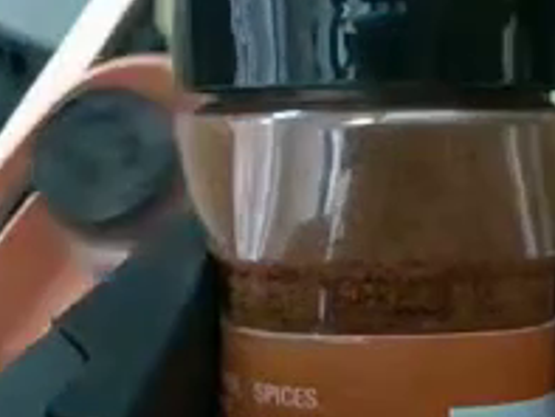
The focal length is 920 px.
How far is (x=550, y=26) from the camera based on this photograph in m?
0.08

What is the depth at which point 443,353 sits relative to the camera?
0.08 m

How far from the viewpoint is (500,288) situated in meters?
0.08

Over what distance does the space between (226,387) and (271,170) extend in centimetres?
2.2

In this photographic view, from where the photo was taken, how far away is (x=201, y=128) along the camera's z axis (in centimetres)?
8.6

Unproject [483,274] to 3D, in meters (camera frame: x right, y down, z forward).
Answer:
(0.018, 0.006, 0.080)

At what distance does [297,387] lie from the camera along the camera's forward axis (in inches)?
3.23

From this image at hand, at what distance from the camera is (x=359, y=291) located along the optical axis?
0.08 meters

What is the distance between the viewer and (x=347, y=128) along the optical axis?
77mm

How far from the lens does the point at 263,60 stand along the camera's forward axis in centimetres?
8.1

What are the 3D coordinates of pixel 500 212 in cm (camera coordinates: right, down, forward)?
(1.9, 0.0, 8.0)

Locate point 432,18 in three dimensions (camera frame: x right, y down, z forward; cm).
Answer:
(1.3, -1.7, 7.8)

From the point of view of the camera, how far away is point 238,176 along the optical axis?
83mm

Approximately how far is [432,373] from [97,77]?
229mm
